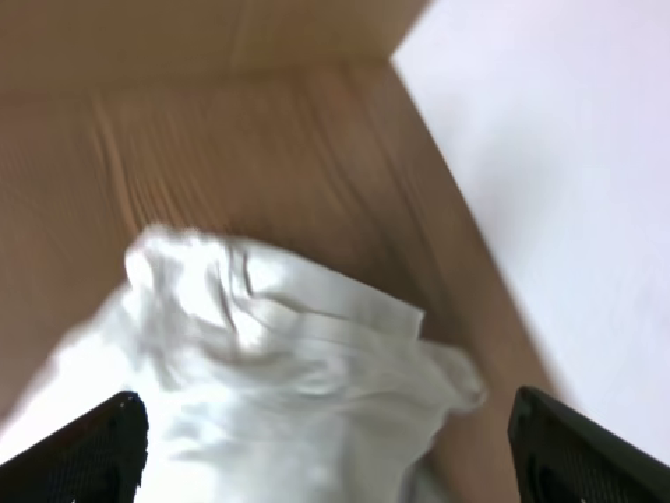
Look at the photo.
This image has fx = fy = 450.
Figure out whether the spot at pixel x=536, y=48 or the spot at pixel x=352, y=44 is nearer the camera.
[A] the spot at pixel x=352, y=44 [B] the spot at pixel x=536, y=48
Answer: B
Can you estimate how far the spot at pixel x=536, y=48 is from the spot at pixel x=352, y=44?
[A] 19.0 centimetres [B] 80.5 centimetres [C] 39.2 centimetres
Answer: A
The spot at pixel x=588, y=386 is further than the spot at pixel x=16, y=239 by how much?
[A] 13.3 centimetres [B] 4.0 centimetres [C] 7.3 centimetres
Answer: A
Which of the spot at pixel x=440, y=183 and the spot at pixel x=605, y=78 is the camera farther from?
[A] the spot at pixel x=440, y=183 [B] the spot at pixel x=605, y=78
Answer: A
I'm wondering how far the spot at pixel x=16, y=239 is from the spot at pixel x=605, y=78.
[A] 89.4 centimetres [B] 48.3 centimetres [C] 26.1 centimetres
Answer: B
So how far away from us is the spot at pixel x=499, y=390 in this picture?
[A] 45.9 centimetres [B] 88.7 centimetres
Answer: A
